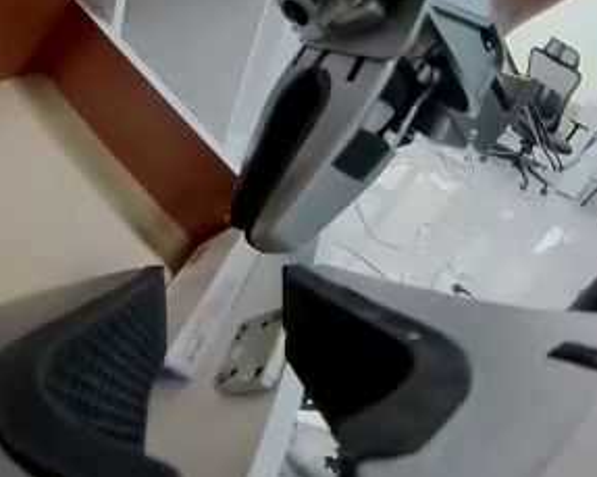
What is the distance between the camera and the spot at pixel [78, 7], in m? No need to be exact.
about 0.17 m

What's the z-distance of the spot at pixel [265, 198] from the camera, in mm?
about 140 mm

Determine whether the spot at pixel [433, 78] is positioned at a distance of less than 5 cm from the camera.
nope

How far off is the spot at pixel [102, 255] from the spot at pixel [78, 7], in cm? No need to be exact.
about 21 cm

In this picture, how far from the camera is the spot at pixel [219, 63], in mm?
about 675 mm

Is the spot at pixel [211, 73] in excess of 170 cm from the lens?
nope

